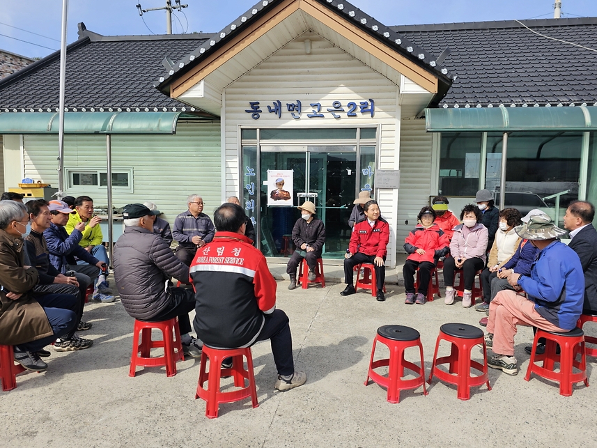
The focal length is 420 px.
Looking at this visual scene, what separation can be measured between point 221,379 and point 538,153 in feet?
27.1

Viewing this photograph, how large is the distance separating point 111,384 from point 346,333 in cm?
246

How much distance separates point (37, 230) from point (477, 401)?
4.56 meters

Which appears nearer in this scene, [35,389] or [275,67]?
[35,389]

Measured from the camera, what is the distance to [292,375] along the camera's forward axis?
3.45m

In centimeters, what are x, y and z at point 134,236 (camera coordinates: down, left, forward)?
(11, 143, 367)

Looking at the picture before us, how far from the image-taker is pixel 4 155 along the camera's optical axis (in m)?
10.9

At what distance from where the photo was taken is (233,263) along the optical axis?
300 centimetres

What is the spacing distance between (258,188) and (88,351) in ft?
14.7

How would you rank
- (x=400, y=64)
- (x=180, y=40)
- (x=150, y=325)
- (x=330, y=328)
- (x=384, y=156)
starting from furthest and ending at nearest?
(x=180, y=40), (x=384, y=156), (x=400, y=64), (x=330, y=328), (x=150, y=325)

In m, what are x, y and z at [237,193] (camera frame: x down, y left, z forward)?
(-0.60, 1.20, 8.19)

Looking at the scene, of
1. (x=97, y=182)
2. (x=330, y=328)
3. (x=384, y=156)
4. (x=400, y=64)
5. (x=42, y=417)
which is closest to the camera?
(x=42, y=417)

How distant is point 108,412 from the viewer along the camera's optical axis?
3.18m

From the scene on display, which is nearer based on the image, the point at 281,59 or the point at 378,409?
the point at 378,409

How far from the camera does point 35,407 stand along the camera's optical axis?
3.27 metres

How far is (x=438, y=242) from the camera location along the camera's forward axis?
6.09 meters

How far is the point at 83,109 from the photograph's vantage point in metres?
9.63

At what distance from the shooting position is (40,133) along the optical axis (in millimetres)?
8035

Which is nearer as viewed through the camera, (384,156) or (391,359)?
(391,359)

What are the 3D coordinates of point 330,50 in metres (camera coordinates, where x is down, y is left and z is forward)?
(-3.17, -0.59, 7.60)

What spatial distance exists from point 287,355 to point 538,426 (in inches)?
75.4

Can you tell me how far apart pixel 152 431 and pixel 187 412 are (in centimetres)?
29

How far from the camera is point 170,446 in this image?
2.76 metres
